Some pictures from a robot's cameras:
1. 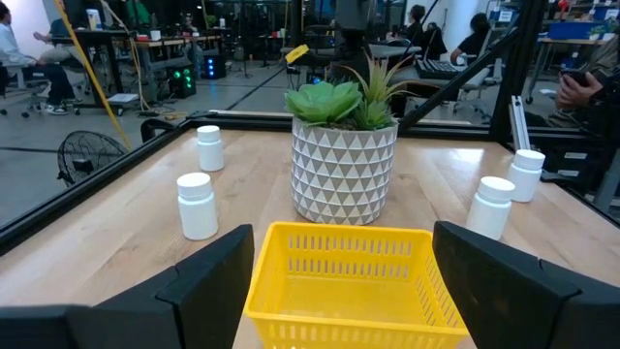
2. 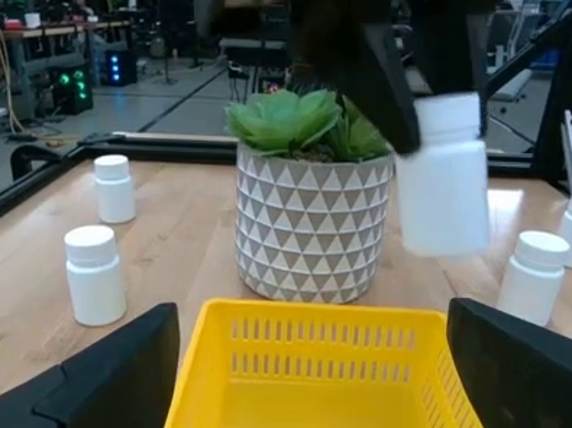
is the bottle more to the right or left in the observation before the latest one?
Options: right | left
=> right
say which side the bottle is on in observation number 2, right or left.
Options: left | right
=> right
